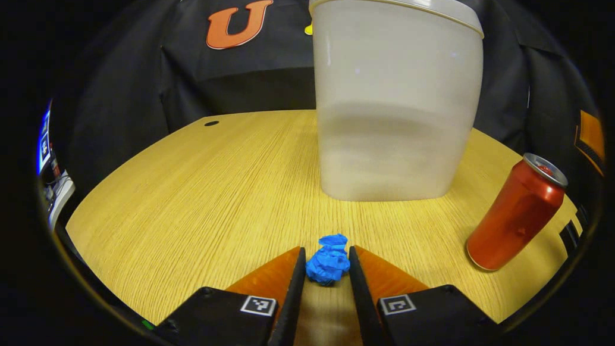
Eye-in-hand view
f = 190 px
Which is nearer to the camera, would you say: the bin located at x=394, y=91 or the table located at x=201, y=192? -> bin
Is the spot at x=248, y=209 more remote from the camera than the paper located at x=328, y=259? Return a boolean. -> true
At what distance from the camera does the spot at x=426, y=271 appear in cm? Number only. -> 12
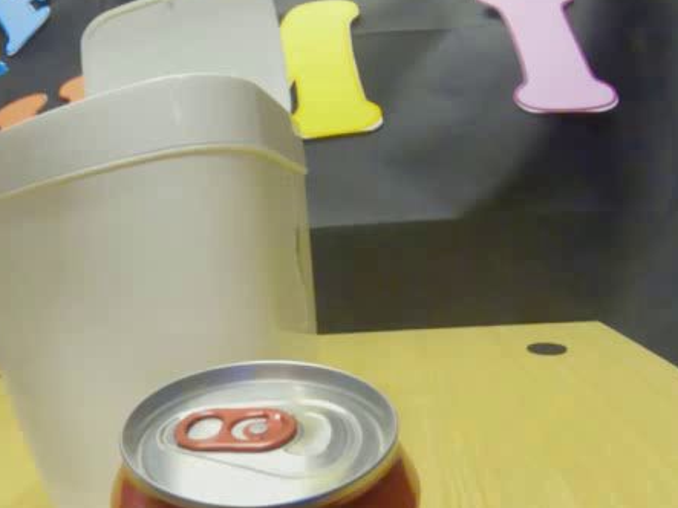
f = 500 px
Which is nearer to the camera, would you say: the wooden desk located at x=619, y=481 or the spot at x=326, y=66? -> wooden desk located at x=619, y=481
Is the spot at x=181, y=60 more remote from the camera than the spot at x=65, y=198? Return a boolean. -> true
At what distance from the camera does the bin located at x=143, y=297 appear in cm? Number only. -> 22
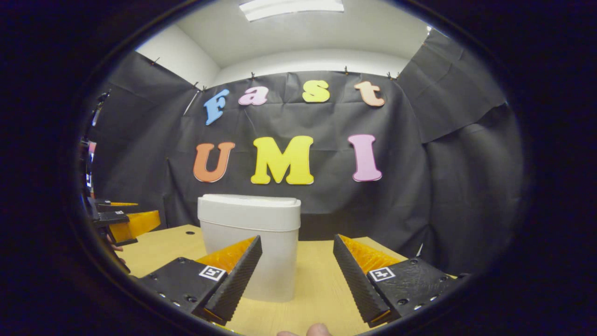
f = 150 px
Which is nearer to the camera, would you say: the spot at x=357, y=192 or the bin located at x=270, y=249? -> bin located at x=270, y=249
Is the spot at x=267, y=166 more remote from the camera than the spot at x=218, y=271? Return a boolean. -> true
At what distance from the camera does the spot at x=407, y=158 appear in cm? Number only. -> 70
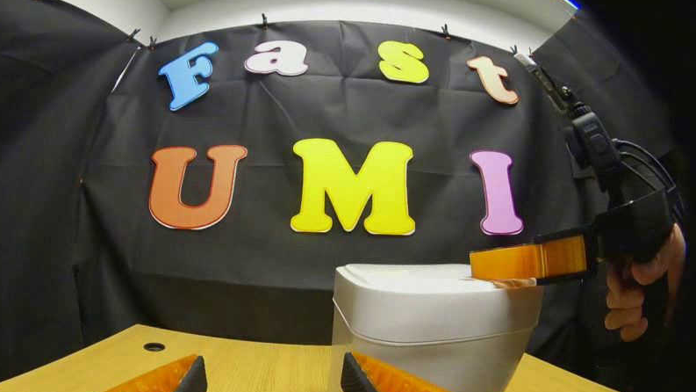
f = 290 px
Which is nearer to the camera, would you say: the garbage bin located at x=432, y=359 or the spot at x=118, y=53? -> garbage bin located at x=432, y=359
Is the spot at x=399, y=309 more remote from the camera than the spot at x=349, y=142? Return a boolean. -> false
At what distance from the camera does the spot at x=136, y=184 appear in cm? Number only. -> 64
